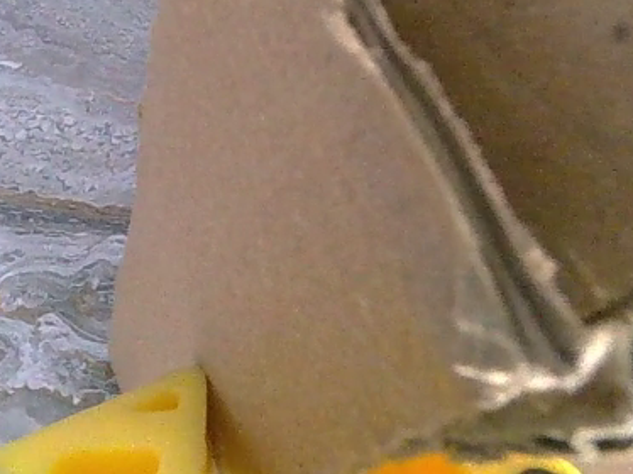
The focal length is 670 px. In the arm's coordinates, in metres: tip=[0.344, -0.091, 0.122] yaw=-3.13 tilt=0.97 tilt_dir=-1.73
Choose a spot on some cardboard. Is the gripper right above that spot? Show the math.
Cardboard: at (410, 126)
Going straight down, the gripper lands at: (249, 406)
Gap right in the picture ≈ -0.003 m
Gap up in the picture ≈ 0.011 m
Picture right, in the arm's axes = (cos(yaw), sin(yaw)) = (cos(-3.13), sin(-3.13)) = (-1.000, -0.012)
Picture up, in the arm's axes = (-sin(yaw), cos(yaw)) = (0.012, -1.000)
Move = gap right · picture right + gap up · picture up = -0.003 · (-1.000, -0.012) + 0.011 · (0.012, -1.000) = (0.003, -0.011) m
Target = tip + move = (0.344, -0.091) + (0.003, -0.011) = (0.347, -0.102) m
Length of the move = √(0.003² + (-0.011)²) = 0.011 m
Lined up (within 0.02 m)? 0.011 < 0.02, so yes
